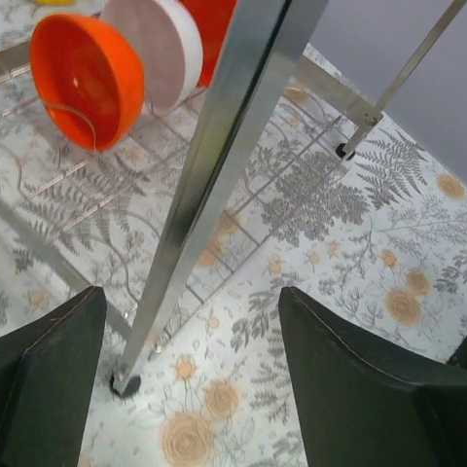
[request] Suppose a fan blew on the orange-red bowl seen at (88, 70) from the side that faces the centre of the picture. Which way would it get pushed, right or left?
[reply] Left
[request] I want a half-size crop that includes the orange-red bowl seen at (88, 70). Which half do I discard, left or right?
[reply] Right
